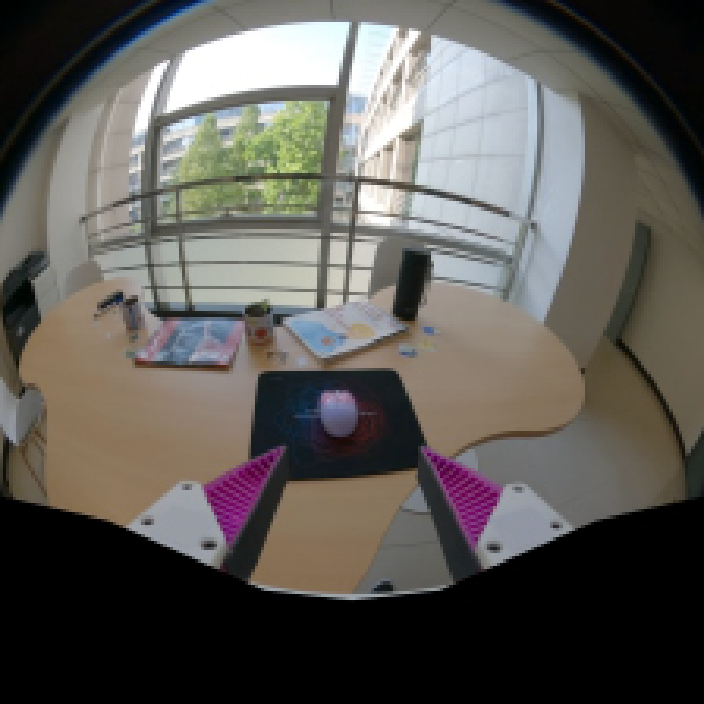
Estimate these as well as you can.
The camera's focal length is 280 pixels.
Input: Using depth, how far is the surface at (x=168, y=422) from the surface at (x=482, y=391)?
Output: 66.9 centimetres
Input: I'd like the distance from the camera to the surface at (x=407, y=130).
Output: 149.5 centimetres
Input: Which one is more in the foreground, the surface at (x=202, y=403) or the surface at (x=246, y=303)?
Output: the surface at (x=202, y=403)
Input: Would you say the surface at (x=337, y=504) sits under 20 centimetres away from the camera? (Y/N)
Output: N
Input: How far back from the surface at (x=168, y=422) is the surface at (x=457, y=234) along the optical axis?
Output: 144.8 centimetres
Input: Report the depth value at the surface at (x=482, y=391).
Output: 58.5 centimetres
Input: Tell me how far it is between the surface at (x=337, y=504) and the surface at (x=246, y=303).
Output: 198.5 centimetres
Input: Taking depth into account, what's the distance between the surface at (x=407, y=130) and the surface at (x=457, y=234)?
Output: 91.0 centimetres
